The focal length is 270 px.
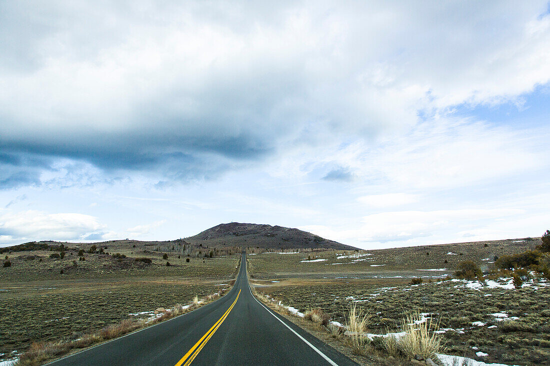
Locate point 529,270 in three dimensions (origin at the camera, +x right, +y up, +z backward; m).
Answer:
(23.75, -8.17, -25.19)

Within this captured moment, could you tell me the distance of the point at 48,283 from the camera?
4922 centimetres

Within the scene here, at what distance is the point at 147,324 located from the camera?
15.4 metres

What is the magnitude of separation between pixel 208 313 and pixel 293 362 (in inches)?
538

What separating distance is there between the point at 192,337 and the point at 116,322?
32.0 ft

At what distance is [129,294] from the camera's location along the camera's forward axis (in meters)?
33.4

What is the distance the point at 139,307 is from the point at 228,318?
12166 millimetres

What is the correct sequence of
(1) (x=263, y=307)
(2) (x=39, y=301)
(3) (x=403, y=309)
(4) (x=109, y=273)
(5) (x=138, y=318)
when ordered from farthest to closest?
(4) (x=109, y=273) → (2) (x=39, y=301) → (1) (x=263, y=307) → (5) (x=138, y=318) → (3) (x=403, y=309)

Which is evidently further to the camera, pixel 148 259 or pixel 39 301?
pixel 148 259

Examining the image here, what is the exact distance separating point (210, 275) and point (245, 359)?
223 ft

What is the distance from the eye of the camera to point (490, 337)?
9297 millimetres

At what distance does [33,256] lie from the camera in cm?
6538

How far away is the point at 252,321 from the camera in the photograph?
14.8 meters

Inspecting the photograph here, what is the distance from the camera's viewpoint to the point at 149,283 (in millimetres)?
51281

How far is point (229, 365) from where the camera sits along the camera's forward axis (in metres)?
7.08

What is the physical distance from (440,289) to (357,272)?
4160cm

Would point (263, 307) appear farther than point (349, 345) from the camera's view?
Yes

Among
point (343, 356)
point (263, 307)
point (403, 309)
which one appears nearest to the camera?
point (343, 356)

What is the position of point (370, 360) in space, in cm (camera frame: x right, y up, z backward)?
(270, -501, -761)

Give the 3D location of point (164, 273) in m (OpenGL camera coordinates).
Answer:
(-28.13, -23.22, -68.81)

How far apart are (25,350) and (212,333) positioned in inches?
310

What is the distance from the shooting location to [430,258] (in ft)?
225

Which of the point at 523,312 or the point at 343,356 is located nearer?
the point at 343,356
